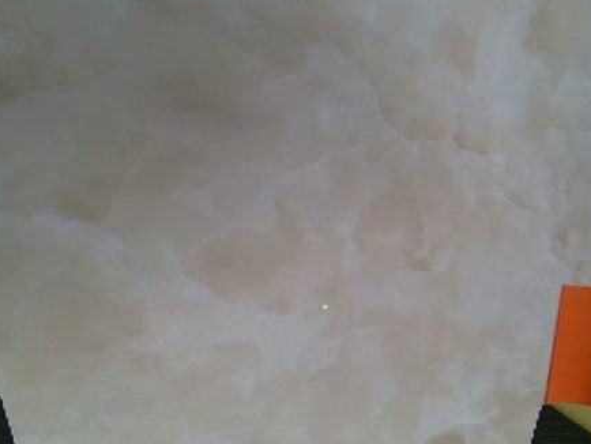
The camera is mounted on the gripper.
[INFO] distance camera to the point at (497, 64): 193 mm.
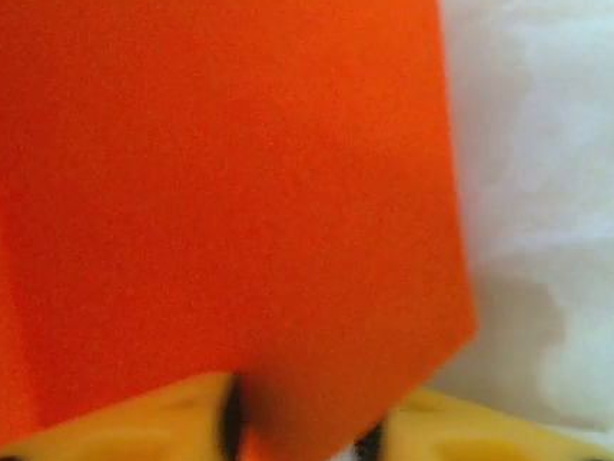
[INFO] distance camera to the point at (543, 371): 86 mm.
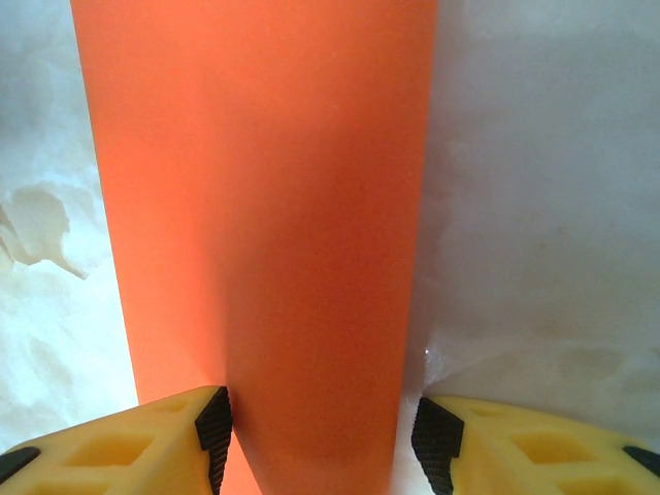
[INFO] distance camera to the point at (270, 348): 94 mm.
